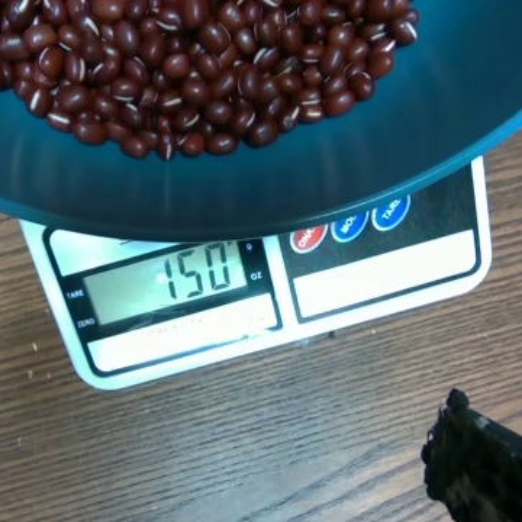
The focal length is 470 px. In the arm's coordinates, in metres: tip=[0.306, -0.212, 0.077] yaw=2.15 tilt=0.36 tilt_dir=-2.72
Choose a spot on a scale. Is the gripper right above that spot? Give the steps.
Scale: pixel (167, 306)
Where the gripper would land: (204, 339)
Error right in the picture ≈ -0.013 m
Error up in the picture ≈ 0.011 m
Picture right, in the arm's axes = (cos(yaw), sin(yaw)) = (cos(2.15), sin(2.15)) = (-0.547, 0.837)
Picture up, in the arm's axes = (-sin(yaw), cos(yaw)) = (-0.837, -0.547)
Move = error right * picture right + error up * picture up = -0.013 * (-0.547, 0.837) + 0.011 * (-0.837, -0.547) = (-0.002, -0.017) m
Target = tip + move = (0.306, -0.212) + (-0.002, -0.017) = (0.304, -0.229) m
Distance to move = sqrt((-0.002)^2 + (-0.017)^2) = 0.017 m
Lined up (within 0.02 m)? 0.017 < 0.02, so yes
